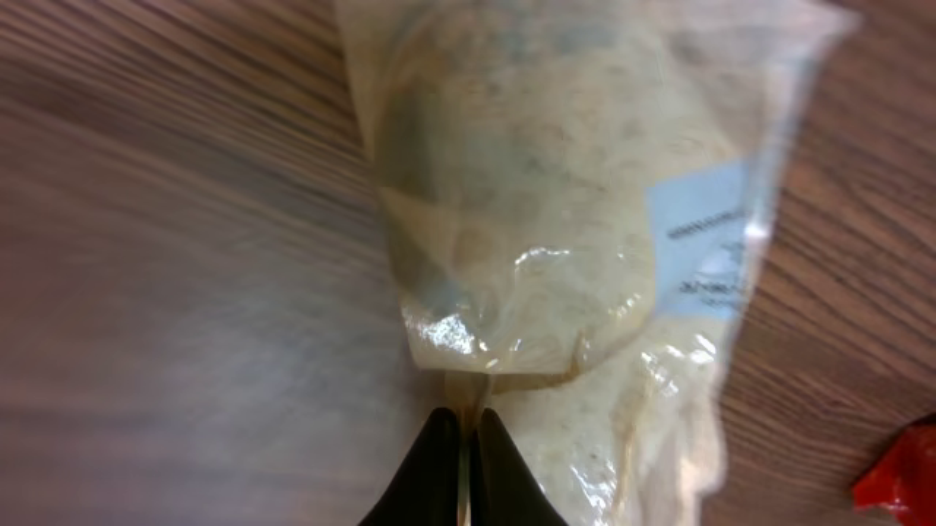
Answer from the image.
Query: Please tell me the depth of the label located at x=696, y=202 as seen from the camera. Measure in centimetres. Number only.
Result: 15.3
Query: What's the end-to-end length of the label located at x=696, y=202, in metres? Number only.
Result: 0.050
